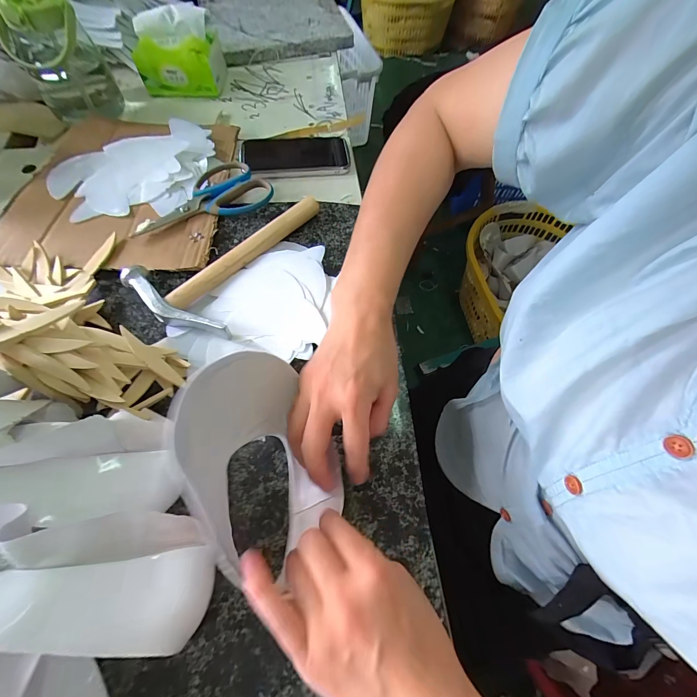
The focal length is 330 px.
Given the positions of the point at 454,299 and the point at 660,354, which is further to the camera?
the point at 454,299

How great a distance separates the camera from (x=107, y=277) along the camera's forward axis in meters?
0.396

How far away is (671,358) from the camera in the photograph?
174mm

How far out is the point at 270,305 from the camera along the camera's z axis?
368mm

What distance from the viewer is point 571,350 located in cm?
21.7

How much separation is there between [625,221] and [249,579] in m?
0.284

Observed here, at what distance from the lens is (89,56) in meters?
0.537

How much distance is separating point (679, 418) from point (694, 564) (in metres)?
0.073

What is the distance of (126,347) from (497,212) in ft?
3.894

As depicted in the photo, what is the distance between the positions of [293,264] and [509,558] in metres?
0.387

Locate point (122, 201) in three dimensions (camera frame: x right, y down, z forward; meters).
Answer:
(-0.301, -0.197, 0.441)

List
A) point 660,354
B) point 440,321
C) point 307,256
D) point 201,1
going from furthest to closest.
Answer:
point 440,321 → point 201,1 → point 307,256 → point 660,354

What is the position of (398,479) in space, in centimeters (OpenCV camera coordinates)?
(4.7, 12.3, 31.1)

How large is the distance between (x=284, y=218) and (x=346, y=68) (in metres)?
1.688

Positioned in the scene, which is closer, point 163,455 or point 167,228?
point 163,455

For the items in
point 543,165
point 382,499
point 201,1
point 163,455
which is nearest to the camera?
point 543,165

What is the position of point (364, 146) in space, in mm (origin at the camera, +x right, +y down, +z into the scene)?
(84, -1052, 1727)

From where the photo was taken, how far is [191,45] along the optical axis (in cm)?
56.3

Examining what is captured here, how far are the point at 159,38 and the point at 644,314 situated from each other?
2.720 ft

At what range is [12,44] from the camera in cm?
49.4

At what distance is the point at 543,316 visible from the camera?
22.3 cm

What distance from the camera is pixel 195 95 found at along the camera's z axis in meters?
0.617
